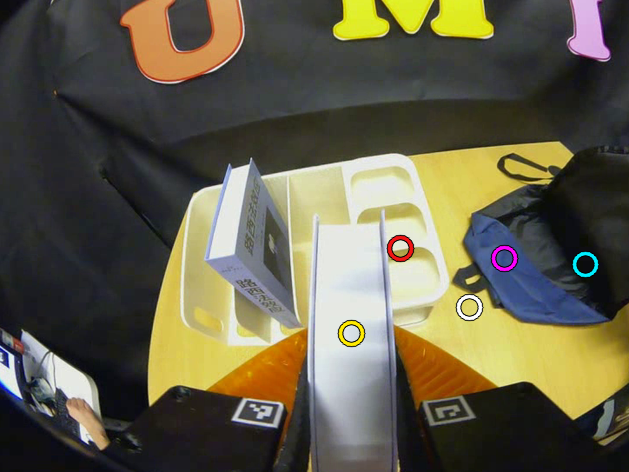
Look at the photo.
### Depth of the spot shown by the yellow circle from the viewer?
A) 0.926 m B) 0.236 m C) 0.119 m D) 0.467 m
C) 0.119 m

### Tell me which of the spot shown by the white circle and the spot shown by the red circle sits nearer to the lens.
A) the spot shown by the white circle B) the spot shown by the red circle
B) the spot shown by the red circle

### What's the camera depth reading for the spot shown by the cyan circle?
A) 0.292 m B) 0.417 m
A) 0.292 m

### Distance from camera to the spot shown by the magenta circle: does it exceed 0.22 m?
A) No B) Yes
B) Yes

